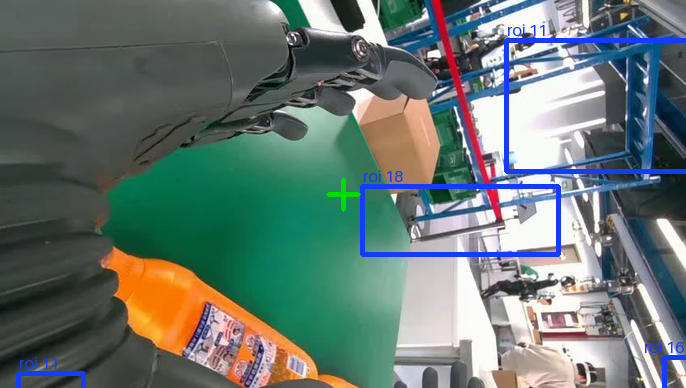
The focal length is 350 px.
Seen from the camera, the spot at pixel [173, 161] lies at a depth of 353 millimeters.
